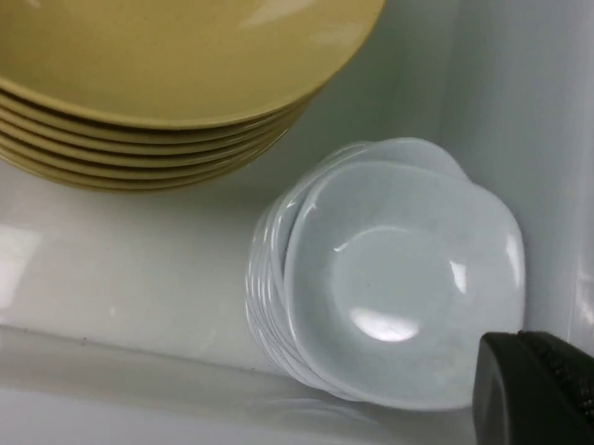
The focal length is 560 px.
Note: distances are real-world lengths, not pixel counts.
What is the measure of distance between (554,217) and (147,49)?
8.99 inches

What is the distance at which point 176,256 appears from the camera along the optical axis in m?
0.366

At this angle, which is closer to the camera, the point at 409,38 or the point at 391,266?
the point at 391,266

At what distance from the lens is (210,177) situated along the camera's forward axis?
0.279m

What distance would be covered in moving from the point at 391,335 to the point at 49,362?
0.190m

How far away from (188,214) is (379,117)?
16.3 cm

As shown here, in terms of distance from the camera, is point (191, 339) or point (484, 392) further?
point (191, 339)

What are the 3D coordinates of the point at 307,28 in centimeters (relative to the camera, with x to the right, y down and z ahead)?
(0.5, -9.4, 27.1)

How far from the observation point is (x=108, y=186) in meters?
0.257

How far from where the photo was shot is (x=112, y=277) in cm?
35.3

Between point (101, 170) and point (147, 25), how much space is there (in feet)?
0.296

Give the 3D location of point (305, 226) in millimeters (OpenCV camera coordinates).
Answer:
(5, 2, 292)

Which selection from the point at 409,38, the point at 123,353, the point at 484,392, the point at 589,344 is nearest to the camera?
the point at 484,392

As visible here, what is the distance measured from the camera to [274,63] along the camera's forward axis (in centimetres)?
26.8

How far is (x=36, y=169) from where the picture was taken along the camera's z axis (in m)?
0.245

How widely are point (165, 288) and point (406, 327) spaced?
15.5 centimetres

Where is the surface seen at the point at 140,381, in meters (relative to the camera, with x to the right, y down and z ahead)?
(-0.087, 0.089, 0.312)

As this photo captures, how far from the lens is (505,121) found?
1.180ft

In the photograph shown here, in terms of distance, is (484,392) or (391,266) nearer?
(484,392)

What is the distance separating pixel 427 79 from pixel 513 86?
92mm

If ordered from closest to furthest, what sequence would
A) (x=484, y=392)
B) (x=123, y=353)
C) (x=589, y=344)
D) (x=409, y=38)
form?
(x=484, y=392), (x=589, y=344), (x=123, y=353), (x=409, y=38)

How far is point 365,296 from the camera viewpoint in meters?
0.309

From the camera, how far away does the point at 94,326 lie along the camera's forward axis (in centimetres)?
34.6
